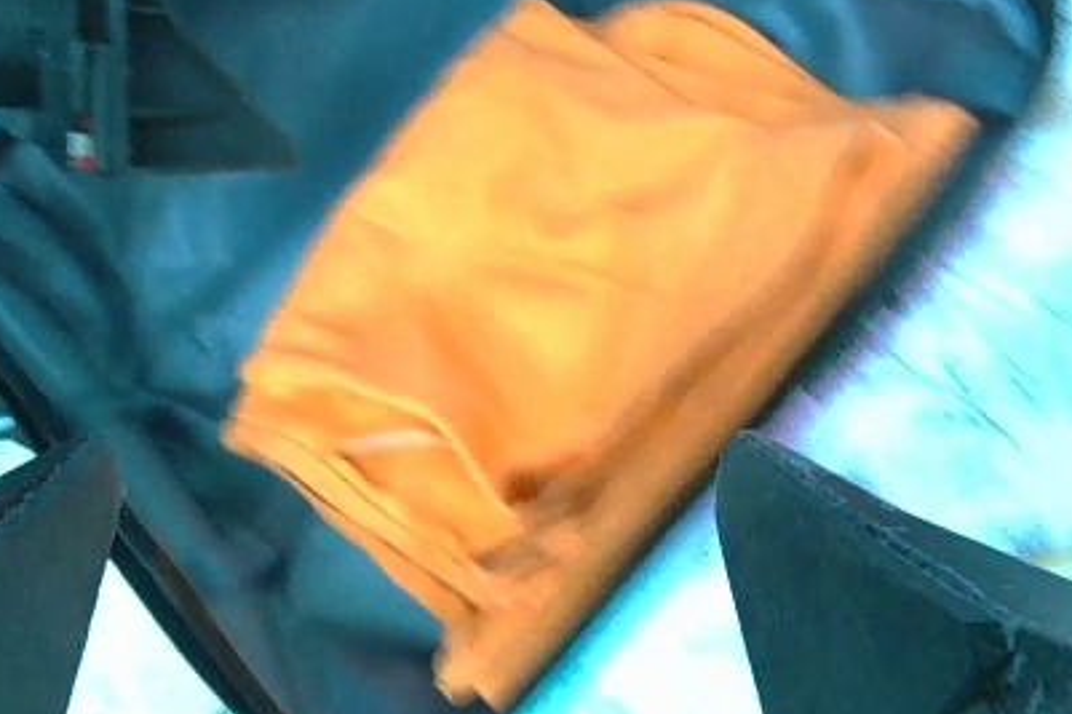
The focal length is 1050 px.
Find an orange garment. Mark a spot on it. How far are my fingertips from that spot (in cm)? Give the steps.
Where the fingertips would meet: pixel (413, 453), depth ≈ 14.9 cm
Orange garment: pixel (597, 250), depth ≈ 44.2 cm
Forward = object depth - fingertip depth = 44.2 - 14.9 = 29.3 cm
Right of the fingertips ≈ 7.6 cm
Down from the fingertips ≈ -4.9 cm
Distance = √(forward² + right² + down²) = √(29.3² + 7.6² + (-4.9)²) = 30.7 cm
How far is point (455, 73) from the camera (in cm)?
51.3
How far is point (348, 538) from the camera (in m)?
0.488
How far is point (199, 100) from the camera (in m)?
0.413
